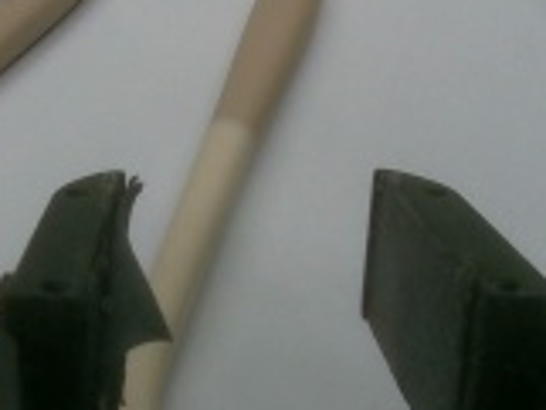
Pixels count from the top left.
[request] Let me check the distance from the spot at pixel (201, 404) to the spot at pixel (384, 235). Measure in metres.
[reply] 0.108 m.
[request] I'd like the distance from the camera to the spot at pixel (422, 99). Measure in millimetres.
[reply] 270 mm.
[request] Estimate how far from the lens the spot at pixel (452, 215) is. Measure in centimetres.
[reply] 8.9 cm.
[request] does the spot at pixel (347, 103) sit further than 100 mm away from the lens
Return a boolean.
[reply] True
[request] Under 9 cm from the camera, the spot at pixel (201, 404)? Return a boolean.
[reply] False
